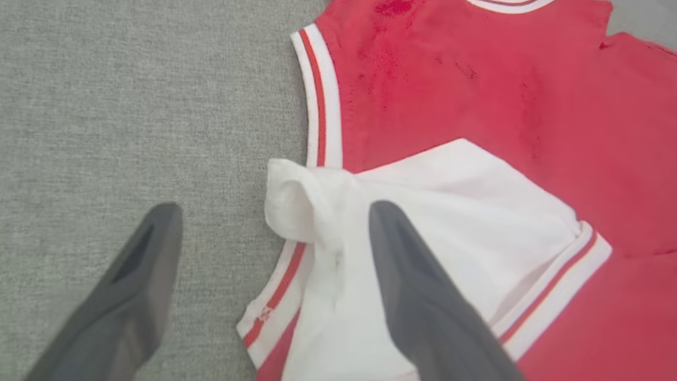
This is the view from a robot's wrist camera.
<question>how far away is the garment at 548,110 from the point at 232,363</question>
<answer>Approx. 0.223 m.</answer>
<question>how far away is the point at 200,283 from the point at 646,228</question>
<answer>Approx. 0.238 m.</answer>
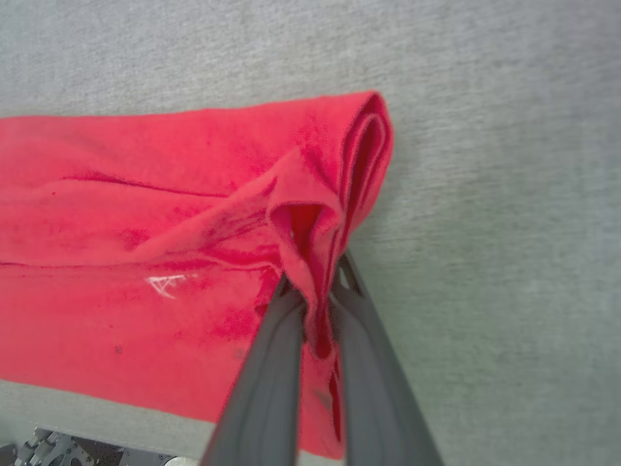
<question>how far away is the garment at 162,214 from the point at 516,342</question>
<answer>Approx. 0.142 m.</answer>
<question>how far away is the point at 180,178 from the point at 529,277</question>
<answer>Approx. 0.135 m.</answer>
